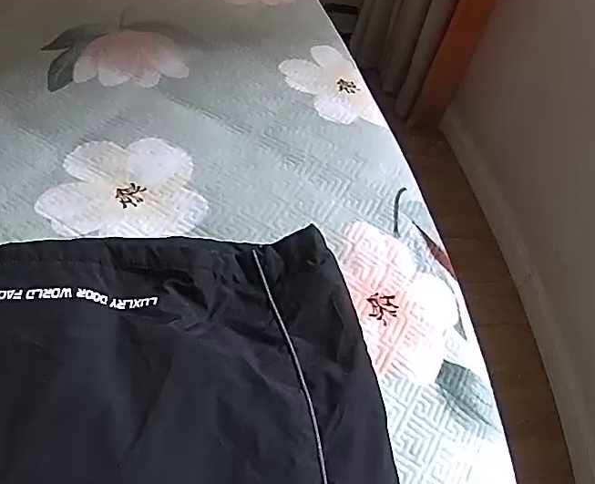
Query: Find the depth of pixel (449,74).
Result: About 151.5 centimetres
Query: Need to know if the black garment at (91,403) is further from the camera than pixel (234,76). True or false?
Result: False
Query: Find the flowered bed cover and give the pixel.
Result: (0,166)
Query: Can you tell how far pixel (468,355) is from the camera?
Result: About 63.3 centimetres
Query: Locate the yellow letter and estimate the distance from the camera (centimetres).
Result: I can't spot any yellow letter.
